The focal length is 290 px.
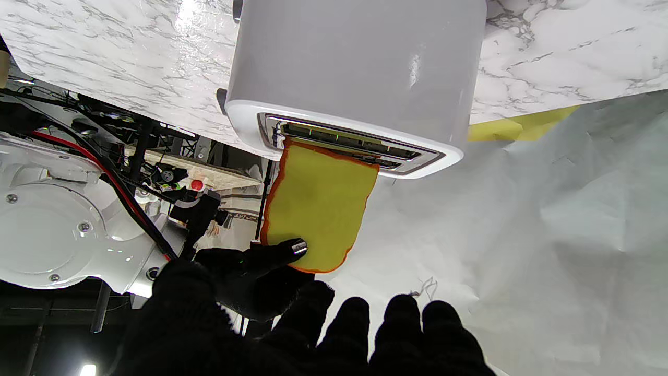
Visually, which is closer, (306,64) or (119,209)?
(306,64)

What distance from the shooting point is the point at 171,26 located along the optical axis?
0.407 meters

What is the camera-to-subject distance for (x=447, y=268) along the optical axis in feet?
2.591

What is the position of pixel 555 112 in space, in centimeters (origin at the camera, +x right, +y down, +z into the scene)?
(56.1, -21.5, 69.7)

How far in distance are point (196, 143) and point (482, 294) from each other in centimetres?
165.8

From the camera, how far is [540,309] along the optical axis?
625mm

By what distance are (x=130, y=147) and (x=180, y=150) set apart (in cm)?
29.5

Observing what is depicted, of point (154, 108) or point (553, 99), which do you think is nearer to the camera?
point (553, 99)

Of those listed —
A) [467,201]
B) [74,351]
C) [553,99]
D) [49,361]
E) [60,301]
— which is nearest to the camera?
[553,99]

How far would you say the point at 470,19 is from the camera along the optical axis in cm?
25.0

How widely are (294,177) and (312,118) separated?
0.096 m

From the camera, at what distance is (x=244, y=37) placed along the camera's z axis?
22.6 centimetres

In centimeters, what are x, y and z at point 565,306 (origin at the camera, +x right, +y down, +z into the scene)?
(50.1, 22.4, 59.3)

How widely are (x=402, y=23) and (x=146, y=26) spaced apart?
0.394 m

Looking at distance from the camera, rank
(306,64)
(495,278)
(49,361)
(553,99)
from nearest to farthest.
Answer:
(306,64) → (553,99) → (495,278) → (49,361)

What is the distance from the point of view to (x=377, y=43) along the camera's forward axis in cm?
22.6

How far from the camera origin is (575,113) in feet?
2.329

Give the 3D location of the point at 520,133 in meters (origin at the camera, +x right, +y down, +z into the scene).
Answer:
(0.498, -0.171, 0.733)

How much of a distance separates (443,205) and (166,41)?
73.7 centimetres

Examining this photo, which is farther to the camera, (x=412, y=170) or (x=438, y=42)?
(x=412, y=170)

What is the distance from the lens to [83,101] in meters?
1.128

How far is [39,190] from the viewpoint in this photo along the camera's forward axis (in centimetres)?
20.8

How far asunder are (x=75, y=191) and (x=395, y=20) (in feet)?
0.936
